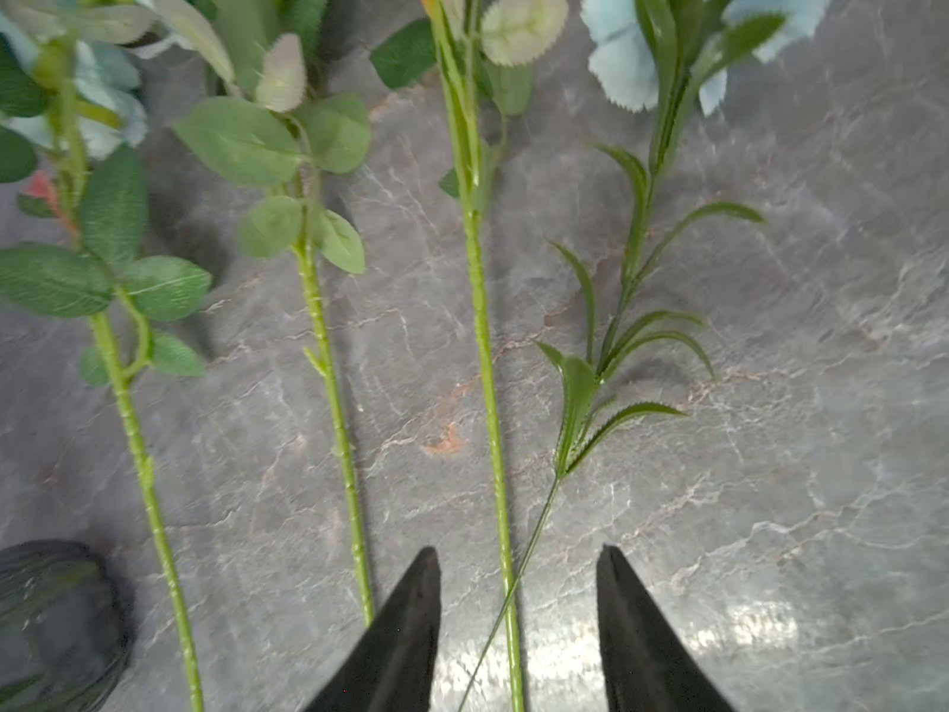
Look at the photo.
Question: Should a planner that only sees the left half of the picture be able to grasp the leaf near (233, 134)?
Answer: yes

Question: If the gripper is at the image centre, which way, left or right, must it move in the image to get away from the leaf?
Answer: right

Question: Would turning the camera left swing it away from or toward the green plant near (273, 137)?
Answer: toward

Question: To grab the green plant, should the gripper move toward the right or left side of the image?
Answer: left

